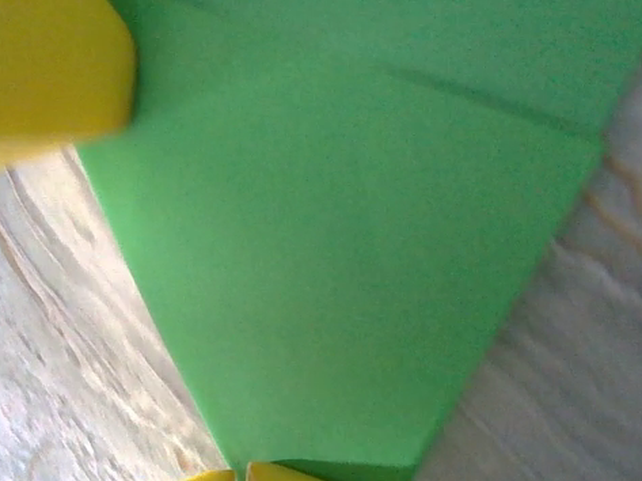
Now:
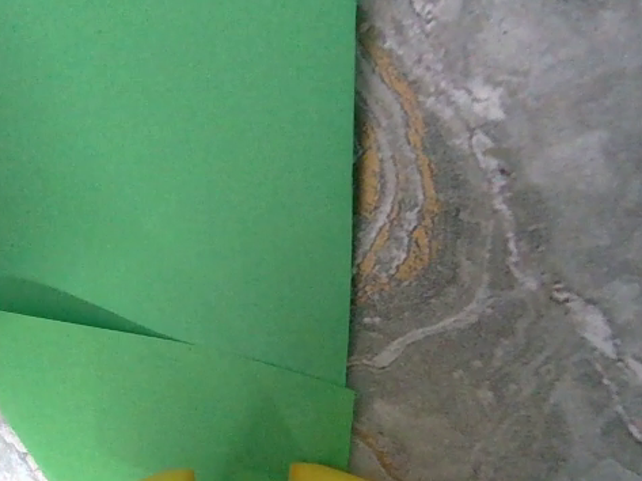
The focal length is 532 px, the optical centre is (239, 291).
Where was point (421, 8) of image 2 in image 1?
out of view
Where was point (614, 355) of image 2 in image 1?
out of view
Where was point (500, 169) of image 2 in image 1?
out of view
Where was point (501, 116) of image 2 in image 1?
out of view
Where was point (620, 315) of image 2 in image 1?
out of view
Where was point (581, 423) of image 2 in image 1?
out of view
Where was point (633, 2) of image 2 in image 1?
out of view
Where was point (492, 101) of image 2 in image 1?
out of view
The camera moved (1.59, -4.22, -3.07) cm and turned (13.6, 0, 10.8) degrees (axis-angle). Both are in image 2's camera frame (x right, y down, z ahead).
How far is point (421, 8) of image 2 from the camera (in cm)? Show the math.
Match in image 1: out of view, so can't triangulate
Depth ≈ 7.3 cm
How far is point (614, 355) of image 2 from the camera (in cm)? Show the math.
Match in image 1: out of view, so can't triangulate
Depth ≈ 7.0 cm
